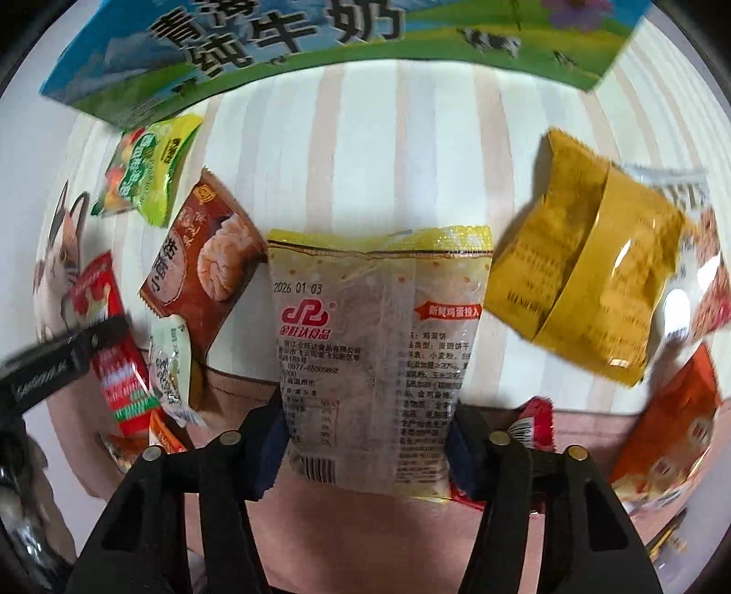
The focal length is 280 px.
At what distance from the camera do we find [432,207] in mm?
105

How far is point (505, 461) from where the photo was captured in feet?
0.203

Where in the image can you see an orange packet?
(672,420)

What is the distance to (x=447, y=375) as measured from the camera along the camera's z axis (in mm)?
86

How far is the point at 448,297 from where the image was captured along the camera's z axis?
8.3cm

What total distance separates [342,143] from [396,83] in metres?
0.044

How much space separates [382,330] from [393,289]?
1.3 centimetres

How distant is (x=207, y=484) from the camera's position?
5.3cm

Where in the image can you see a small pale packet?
(171, 365)

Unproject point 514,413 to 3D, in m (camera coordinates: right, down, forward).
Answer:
(0.066, 0.046, 0.107)

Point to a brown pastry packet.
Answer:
(205, 270)

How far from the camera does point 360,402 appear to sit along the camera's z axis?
3.61 inches

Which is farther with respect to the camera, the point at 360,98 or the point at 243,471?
the point at 360,98

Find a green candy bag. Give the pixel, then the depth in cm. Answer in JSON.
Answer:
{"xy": [146, 168], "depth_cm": 11.9}

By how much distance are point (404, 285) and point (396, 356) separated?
2.2cm

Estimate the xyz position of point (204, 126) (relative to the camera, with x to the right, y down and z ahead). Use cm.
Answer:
(-9.5, -10.8, 11.8)

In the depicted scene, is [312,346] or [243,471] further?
[312,346]

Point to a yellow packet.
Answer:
(580, 270)

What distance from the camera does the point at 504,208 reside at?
100 millimetres

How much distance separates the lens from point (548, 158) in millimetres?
94

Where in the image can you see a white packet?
[694,255]

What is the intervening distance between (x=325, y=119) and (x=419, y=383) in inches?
4.72
